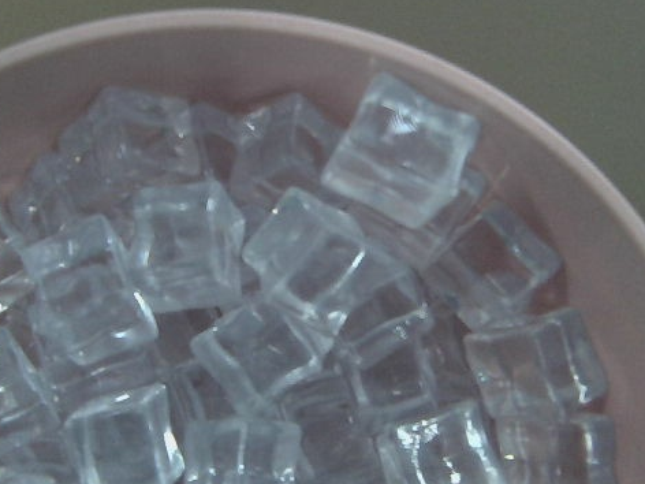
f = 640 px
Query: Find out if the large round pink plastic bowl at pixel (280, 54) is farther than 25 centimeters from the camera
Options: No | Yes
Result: No
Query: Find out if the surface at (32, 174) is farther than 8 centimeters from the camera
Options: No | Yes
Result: Yes
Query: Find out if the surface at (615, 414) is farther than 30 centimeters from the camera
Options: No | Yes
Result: No
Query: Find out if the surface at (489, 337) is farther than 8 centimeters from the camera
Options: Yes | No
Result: Yes
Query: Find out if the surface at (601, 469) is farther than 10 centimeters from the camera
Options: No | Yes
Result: Yes
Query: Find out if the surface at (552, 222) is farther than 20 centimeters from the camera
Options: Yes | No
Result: No
